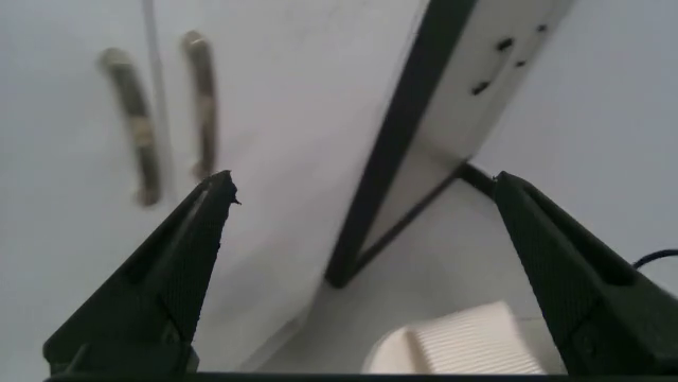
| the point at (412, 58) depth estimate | 40.1 centimeters |
